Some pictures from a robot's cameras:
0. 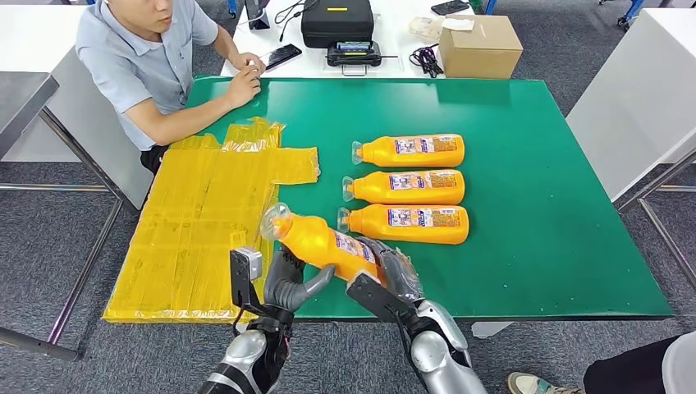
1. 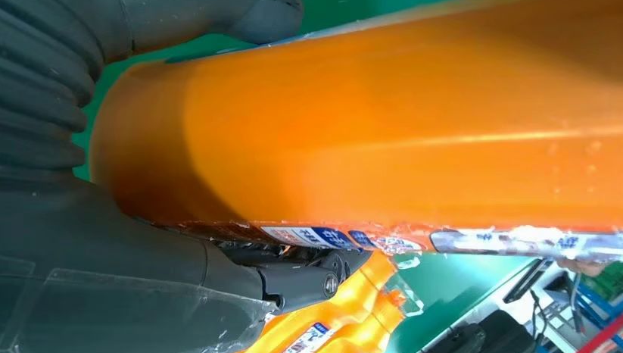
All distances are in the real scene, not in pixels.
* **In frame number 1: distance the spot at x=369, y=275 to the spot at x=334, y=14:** 229 millimeters
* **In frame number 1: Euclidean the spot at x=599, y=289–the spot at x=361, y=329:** 2514 millimeters
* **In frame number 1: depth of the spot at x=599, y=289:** 2080 millimeters
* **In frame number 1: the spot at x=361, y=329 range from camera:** 388 millimeters
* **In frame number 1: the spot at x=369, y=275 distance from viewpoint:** 315 millimeters
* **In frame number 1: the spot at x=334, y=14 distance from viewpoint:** 216 millimeters
